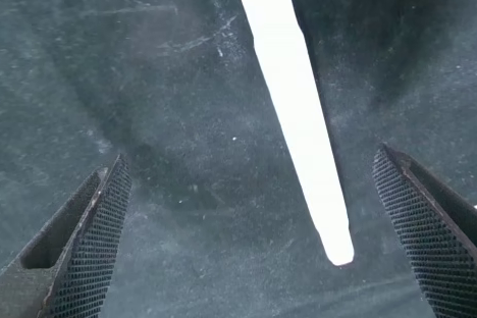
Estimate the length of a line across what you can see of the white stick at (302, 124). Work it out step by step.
Physical span ~ 1.7 cm
Endpoints: (281, 130), (324, 118)
Apparent span = sqrt((324 - 281)**2 + (130 - 118)**2) = 45 px
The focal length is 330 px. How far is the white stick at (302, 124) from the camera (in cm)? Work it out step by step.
Depth = focal length * physical span / apparent span = 330 * 1.7 / 45 = 12.5 cm
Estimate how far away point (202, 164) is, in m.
0.131
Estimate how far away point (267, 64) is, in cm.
11.1
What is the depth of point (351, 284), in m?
0.200
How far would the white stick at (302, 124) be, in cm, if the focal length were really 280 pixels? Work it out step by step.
Depth = focal length * physical span / apparent span = 280 * 1.7 / 45 = 10.6 cm
